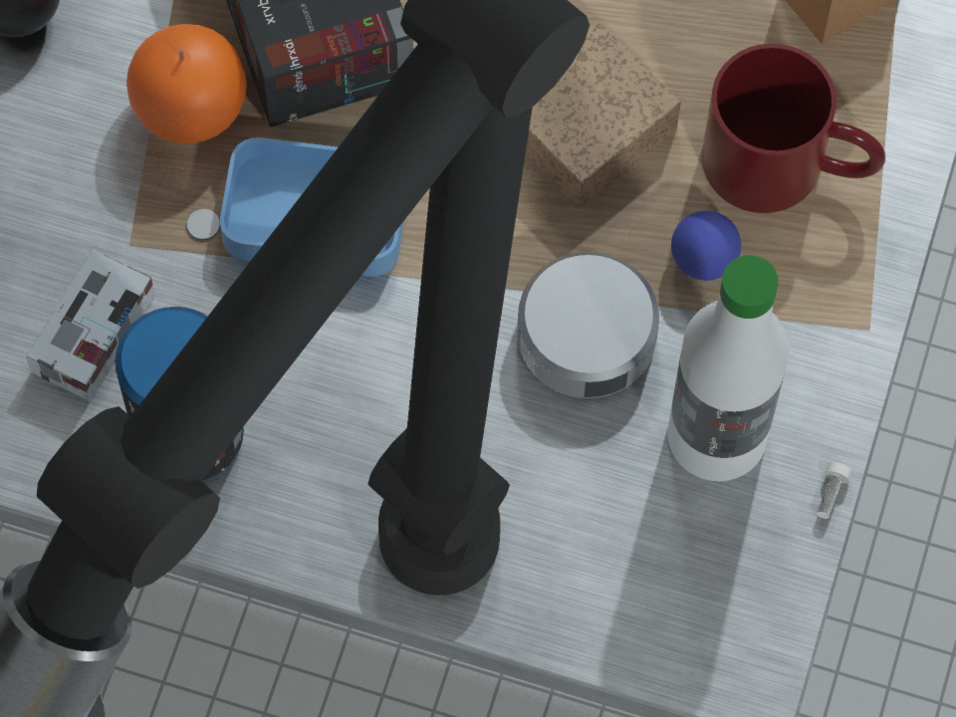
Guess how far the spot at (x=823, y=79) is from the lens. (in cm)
192

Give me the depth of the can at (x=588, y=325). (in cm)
190

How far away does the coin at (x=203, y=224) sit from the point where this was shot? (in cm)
196

